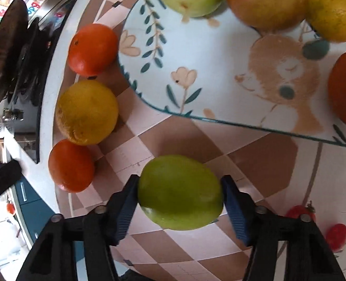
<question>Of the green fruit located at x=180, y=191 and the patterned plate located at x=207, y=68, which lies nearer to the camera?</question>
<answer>the green fruit</answer>
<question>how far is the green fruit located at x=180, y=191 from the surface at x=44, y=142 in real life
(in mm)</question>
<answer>Estimated: 291 mm.</answer>
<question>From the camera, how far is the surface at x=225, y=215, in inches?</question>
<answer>4.9 in, roughly.</answer>
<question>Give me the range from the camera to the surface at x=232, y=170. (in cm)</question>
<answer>Looks like 12.0 cm.</answer>
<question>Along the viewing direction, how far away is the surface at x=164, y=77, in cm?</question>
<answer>The camera is 12.3 cm from the surface at x=164, y=77.</answer>
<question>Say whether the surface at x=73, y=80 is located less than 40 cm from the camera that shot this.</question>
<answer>yes</answer>
